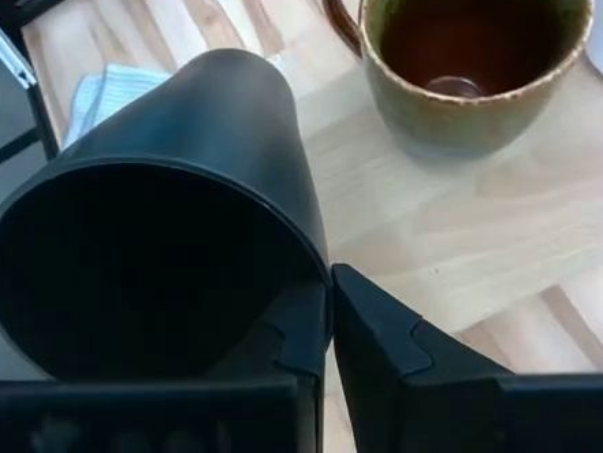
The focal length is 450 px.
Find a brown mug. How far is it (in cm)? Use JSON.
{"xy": [468, 33], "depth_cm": 26.9}
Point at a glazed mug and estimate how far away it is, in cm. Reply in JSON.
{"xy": [468, 123], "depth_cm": 20.9}
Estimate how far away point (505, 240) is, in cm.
27.9
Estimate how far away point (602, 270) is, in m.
0.384
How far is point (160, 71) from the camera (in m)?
0.570
